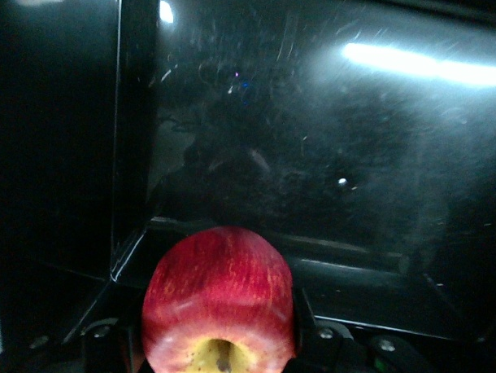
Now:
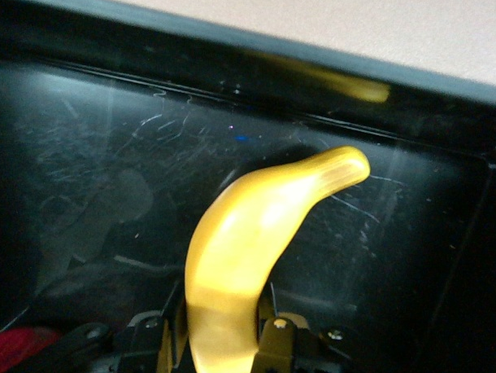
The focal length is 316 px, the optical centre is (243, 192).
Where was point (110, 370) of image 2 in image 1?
on the gripper
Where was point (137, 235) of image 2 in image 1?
[303, 139]
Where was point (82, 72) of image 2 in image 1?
out of view
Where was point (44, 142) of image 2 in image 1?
[225, 51]
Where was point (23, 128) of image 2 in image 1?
[206, 37]
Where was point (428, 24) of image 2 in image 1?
out of view
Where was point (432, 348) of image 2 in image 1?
out of view
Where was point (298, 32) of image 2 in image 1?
out of view
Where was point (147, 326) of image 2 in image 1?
on the gripper
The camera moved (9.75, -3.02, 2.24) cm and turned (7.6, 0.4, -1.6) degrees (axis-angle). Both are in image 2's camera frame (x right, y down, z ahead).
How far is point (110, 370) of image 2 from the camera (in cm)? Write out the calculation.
Match in image 1: it moves with the camera, so can't triangulate
Depth ≈ 10.5 cm
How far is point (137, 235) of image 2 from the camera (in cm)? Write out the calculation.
Match in image 1: (303, 139)
Lens distortion: small
Corrected for the turn = (303, 139) rotated by (-7.6, -0.4, 1.6) degrees = (301, 183)
Shift in x = 301 - 137 = 164 px
Pixels from centre = 301 - 243 = 58 px
Depth = (focal length × move right - pixels from centre × move ahead) / shift = (316 × 9.75 - 58 × 2.24) / 164 = (3081 - 129.92) / 164 = 2951.08 / 164 = 18.0 cm
